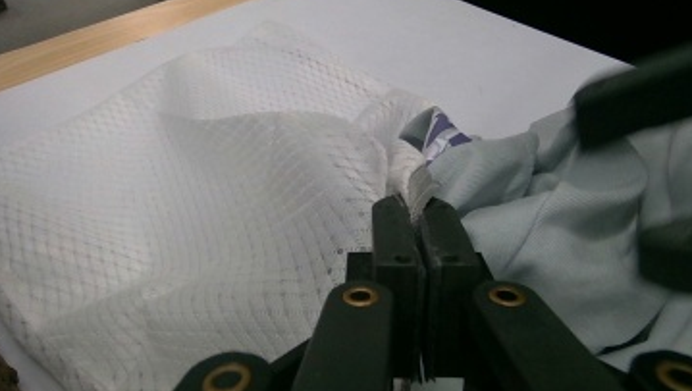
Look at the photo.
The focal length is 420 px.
Operator: Roughly how far is pixel (317, 166) from pixel (8, 293) in the actual scene? Report lengths in centimeters. Number only.
Robot: 15.9
Operator: i need the depth for pixel (120, 137)
Report lengths in centimeters. Number only.
Robot: 28.0
Operator: Pixel (168, 226) vs pixel (322, 239): is the first one nearer the camera? Answer yes or no.
Robot: No
Operator: Is pixel (8, 293) more than 49cm from where the picture was taken? Answer yes or no.
Robot: No
Operator: how far is it pixel (199, 155) to pixel (120, 137)
Report lengths in centimeters. Number only.
Robot: 5.9
Operator: How far into the scene is pixel (199, 155), counting from the camera? Report lengths in centimeters. Number only.
Robot: 26.6
Operator: What is the depth value of pixel (317, 166)? Report lengths in centimeters. Number only.
Robot: 18.8
Operator: Report the depth value at pixel (27, 218). Report lengths in centimeters. Number only.
Robot: 23.4
